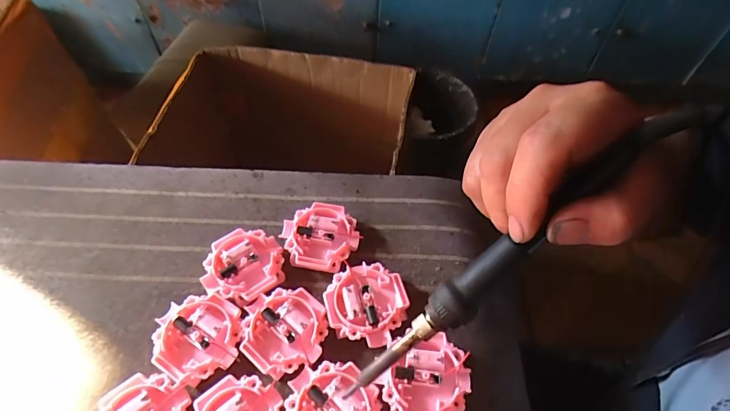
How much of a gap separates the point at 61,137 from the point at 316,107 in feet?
1.892

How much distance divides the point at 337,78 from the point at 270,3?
1.796 ft

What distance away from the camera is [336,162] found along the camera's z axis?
0.911 metres

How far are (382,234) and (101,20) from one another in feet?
4.269

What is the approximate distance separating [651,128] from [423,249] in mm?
161

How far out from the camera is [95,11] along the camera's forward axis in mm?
1175

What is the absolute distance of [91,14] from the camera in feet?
3.875

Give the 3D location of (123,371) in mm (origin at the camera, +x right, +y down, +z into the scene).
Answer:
(-150, 103, 256)

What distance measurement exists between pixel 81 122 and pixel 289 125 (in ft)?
1.636

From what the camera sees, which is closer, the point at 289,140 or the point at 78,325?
the point at 78,325

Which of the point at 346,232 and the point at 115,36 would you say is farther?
the point at 115,36

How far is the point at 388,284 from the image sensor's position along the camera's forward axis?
0.279m

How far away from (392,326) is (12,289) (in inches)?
10.27

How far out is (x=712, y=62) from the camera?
131.7 cm

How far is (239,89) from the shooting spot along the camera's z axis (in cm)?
78.7

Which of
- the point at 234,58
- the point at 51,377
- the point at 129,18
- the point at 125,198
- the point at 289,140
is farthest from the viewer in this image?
the point at 129,18

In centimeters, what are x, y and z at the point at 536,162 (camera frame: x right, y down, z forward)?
(7.2, -1.8, 17.3)

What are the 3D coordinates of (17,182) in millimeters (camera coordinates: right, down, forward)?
(-286, -19, 340)

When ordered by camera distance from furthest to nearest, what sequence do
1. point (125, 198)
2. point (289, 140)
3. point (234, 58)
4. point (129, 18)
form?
1. point (129, 18)
2. point (289, 140)
3. point (234, 58)
4. point (125, 198)

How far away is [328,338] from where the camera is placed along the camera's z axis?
26.1 centimetres

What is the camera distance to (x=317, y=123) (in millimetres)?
848

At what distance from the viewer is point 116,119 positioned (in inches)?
39.35

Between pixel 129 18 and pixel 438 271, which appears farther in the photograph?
pixel 129 18
